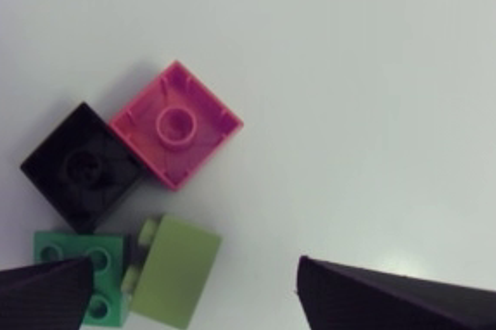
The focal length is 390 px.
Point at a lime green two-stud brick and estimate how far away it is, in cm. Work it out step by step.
Location: (171, 277)
Edges: (146, 261), (205, 284)
Apparent size = sqrt((205 - 146)^2 + (284 - 261)^2) = 63 px
True size: about 1.9 cm
Depth = focal length * true size / apparent size = 390 * 1.9 / 63 = 11.8 cm
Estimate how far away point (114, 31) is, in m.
0.152
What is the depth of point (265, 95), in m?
0.152
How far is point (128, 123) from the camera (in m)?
0.129
